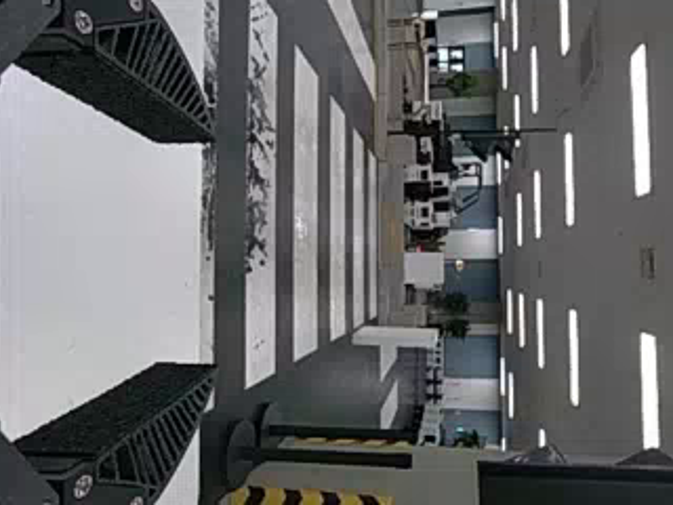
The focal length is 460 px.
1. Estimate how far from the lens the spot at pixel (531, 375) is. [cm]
894.7 cm.
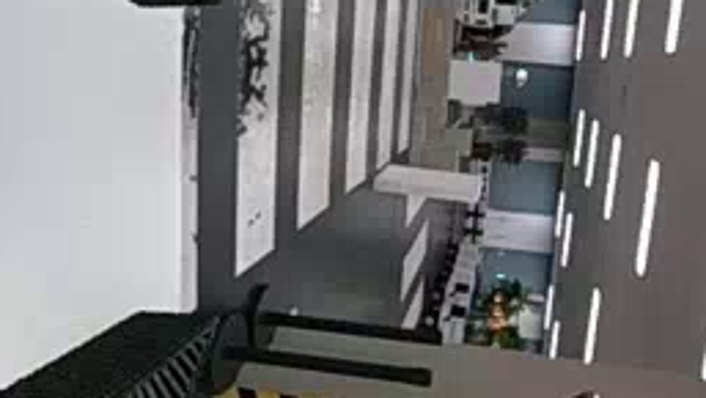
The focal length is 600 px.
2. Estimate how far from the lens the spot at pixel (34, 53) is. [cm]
47.8 cm.
